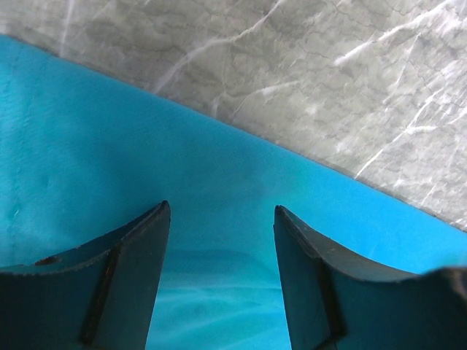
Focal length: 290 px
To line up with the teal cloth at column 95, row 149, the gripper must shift left.
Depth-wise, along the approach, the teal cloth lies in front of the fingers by 0.3 inches.
